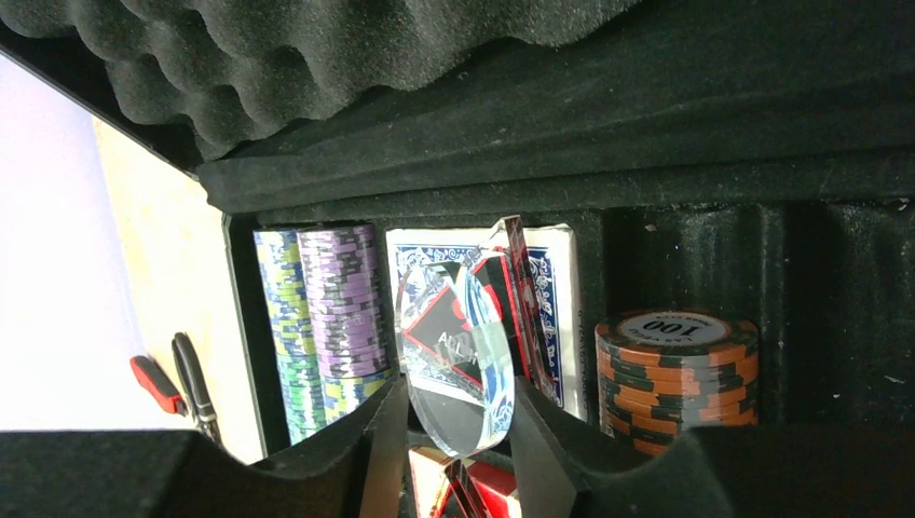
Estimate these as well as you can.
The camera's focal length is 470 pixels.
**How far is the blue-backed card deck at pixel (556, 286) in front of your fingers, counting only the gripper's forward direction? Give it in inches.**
0.8 inches

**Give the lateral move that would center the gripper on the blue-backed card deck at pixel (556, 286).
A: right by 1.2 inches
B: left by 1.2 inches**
A: right by 1.2 inches

